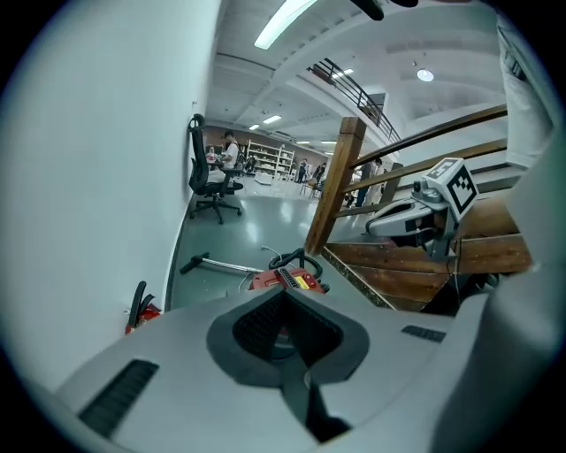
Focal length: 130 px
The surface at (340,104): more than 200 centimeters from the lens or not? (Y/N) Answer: Y
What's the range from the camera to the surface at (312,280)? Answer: 46.3 centimeters
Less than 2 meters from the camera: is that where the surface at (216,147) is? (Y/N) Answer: N
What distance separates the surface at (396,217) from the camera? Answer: 17.0 centimeters
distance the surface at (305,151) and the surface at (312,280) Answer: 613.4 centimeters
